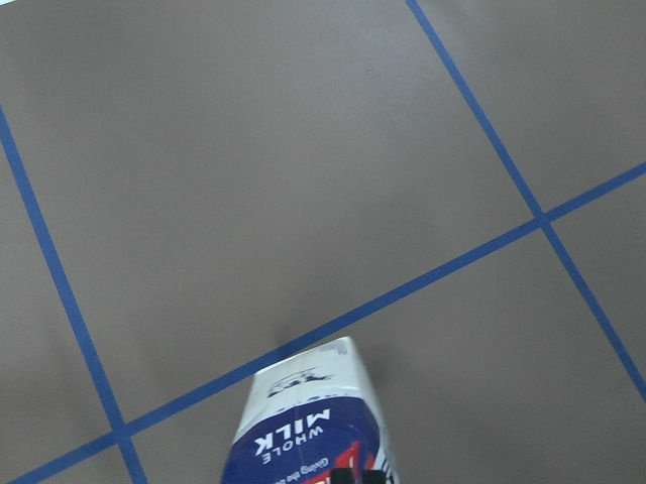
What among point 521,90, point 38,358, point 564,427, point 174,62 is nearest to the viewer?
point 38,358

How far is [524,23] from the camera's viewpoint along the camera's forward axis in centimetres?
47.6

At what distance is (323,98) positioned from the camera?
43.6 cm

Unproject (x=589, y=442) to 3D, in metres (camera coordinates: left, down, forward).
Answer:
(-0.220, 0.163, 0.386)

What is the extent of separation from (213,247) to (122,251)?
0.241 ft

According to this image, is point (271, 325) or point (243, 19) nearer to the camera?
point (271, 325)

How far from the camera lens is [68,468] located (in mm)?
346

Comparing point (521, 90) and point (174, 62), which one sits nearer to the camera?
point (174, 62)

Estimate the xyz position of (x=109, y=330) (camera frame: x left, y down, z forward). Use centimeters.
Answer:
(16.9, 6.8, 37.1)

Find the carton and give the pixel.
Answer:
[318, 424]

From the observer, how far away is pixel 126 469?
0.350 meters

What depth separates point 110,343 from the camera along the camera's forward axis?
369 millimetres

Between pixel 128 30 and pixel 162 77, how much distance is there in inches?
2.27

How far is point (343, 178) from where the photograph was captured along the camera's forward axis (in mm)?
419

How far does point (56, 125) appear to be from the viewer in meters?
0.406

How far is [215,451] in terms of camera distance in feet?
1.176

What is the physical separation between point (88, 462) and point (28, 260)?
0.165 metres

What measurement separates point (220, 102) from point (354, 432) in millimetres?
322
